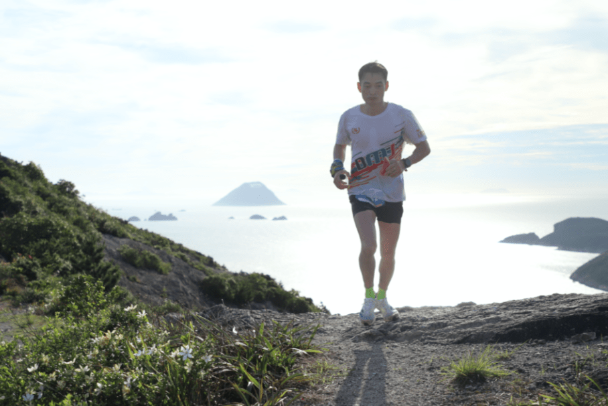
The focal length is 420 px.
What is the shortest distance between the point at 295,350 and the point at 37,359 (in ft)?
5.89

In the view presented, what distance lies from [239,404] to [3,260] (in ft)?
39.1

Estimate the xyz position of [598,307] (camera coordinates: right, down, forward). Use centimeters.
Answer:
(237, 85, 349)

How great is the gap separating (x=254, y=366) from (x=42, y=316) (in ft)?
18.9

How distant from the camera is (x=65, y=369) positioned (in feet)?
7.84

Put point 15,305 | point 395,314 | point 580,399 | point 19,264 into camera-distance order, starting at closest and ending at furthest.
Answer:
point 580,399 → point 395,314 → point 15,305 → point 19,264

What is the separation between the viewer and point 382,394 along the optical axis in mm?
2849

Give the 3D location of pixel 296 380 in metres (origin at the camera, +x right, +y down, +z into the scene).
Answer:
(-0.06, 1.25, 2.99)

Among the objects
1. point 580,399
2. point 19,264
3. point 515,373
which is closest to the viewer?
point 580,399

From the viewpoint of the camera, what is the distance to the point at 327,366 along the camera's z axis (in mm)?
3276

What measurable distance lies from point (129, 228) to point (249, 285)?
10.3 metres

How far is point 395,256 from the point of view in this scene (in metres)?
4.52

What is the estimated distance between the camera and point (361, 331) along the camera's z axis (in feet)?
14.3

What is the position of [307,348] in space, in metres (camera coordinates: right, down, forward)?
(0.02, 1.23, 3.60)

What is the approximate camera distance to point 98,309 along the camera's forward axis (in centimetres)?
437

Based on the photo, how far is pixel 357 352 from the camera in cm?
377

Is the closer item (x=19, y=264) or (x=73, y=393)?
(x=73, y=393)

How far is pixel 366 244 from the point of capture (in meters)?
4.27

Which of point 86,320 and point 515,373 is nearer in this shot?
point 515,373

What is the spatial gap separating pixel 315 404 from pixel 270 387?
0.31 m

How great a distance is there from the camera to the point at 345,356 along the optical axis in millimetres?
3640

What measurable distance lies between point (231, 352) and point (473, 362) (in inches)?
67.4

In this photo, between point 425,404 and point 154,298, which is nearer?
point 425,404
